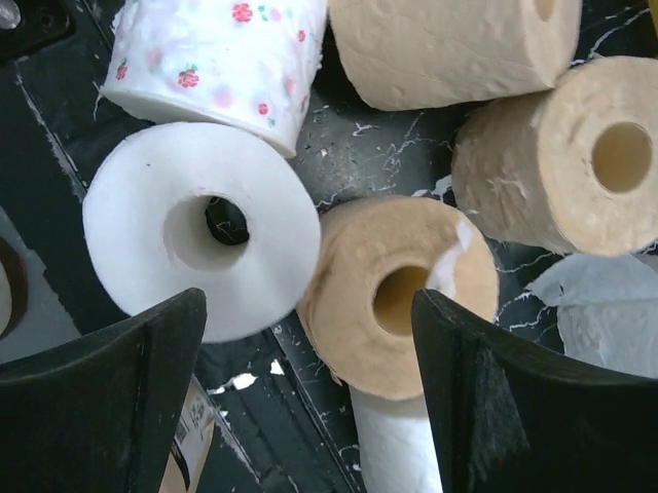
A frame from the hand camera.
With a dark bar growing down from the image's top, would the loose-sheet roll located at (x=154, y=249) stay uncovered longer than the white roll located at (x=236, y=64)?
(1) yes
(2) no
(1)
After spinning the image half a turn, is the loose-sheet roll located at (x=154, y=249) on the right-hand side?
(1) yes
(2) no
(1)
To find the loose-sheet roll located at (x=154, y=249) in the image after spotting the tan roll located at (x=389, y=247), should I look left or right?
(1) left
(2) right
(1)
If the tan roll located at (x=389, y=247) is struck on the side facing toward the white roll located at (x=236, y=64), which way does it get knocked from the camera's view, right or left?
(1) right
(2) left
(1)
